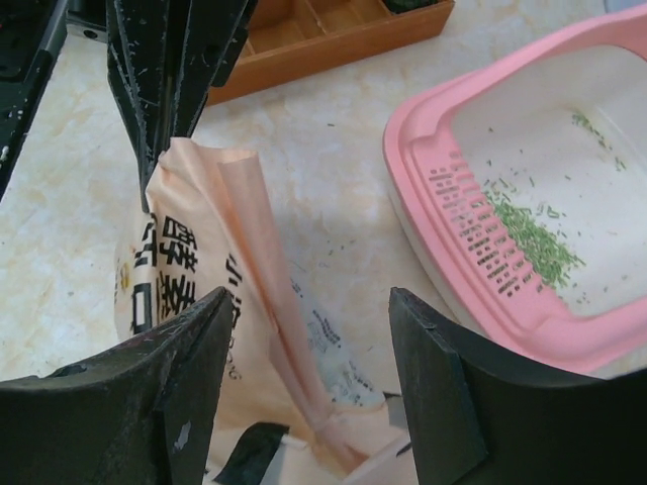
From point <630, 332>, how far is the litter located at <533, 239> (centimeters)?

14.0 cm

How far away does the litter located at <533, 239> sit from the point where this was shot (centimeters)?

41.7 cm

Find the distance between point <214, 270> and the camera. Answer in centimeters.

15.9 cm

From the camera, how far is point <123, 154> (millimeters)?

401 mm

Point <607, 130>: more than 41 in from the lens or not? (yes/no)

No

